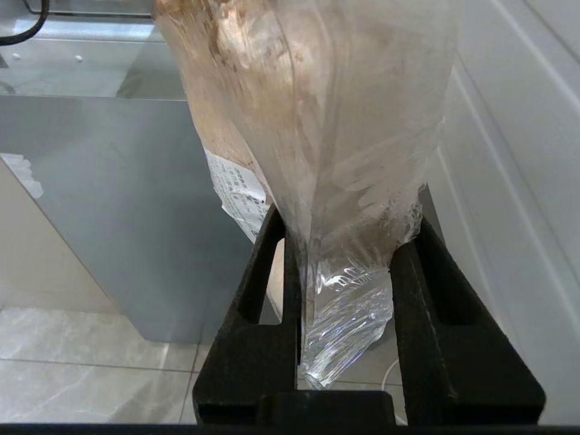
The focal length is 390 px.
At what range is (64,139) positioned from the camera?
1.858 feet

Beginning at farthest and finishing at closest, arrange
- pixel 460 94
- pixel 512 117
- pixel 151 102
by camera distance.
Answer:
pixel 151 102
pixel 460 94
pixel 512 117

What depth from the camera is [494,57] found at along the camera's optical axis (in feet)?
0.785

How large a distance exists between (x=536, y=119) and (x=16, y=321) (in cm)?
137.0

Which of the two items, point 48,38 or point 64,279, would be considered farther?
point 64,279

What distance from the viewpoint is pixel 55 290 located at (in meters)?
1.085

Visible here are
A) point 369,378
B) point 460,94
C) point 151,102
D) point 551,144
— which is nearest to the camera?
point 551,144

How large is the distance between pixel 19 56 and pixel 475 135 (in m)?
0.594

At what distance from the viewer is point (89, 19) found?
0.518m

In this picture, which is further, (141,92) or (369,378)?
(369,378)

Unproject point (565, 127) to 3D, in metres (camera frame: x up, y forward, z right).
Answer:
(0.042, 0.176, 0.130)

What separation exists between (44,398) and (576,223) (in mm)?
1222

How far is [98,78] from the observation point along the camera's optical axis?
0.536 meters

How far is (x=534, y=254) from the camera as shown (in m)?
0.196

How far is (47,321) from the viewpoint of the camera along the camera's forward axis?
1.154 m

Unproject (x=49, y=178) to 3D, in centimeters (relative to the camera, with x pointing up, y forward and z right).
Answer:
(6.1, 62.9, -37.6)

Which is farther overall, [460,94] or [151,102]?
[151,102]

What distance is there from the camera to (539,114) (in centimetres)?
19.5

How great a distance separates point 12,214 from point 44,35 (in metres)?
0.475

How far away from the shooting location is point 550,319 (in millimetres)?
183

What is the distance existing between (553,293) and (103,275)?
2.774ft

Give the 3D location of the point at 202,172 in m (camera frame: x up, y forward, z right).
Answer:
(0.067, 0.593, -0.129)

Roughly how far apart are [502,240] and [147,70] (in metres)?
0.503
